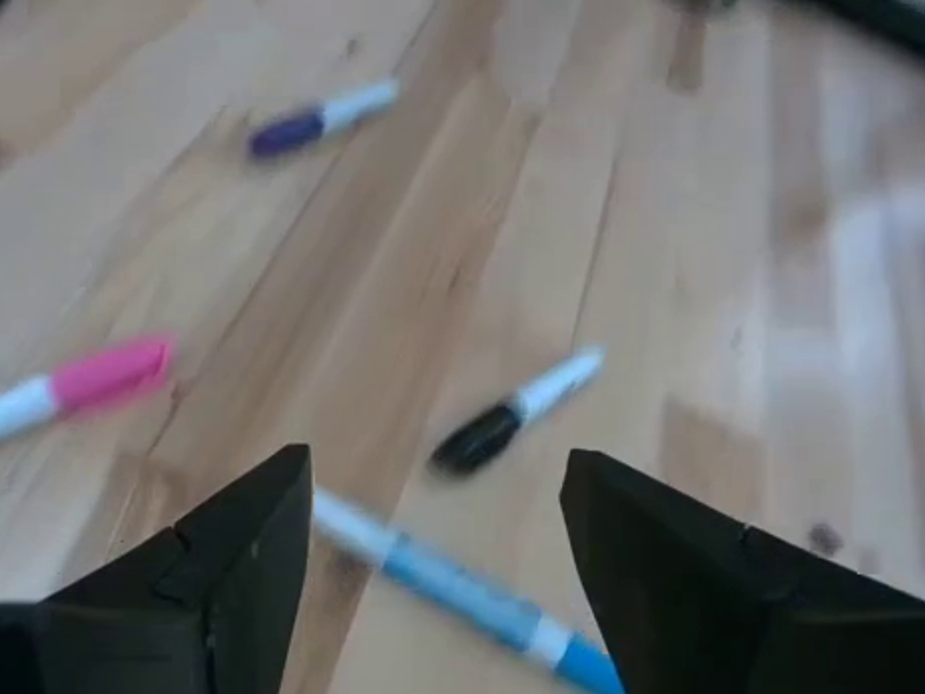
The pink marker at (120, 371) vs. the black-capped white marker at (479, 441): which is farther from the gripper fingertips?

pink marker

which direction does the blue marker at (306, 126) need to be dragged to reach the black-capped white marker at (479, 441), right or left?

right

As seen in the frame, should the black-capped white marker at (479, 441) be carried up or down to reach the blue marker at (306, 126)?

up

